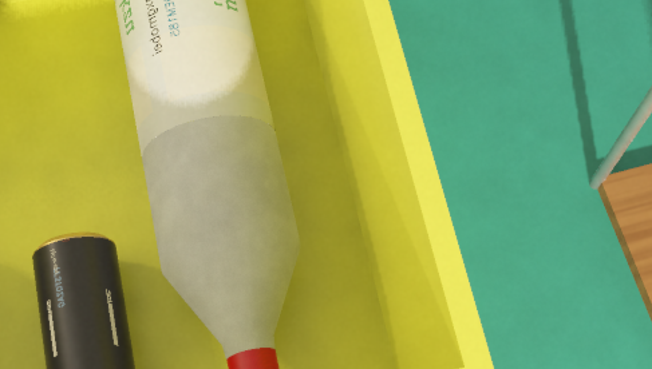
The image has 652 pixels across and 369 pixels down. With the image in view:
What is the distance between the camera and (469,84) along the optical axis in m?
0.73

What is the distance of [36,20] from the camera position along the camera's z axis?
745 mm

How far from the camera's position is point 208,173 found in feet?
1.98

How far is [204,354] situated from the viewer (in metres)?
0.65

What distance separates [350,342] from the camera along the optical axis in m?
0.65

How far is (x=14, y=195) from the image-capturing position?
27.18 inches

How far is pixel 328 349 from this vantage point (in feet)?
2.14

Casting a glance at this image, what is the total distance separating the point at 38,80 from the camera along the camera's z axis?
0.73 meters

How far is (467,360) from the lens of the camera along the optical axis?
43.0cm
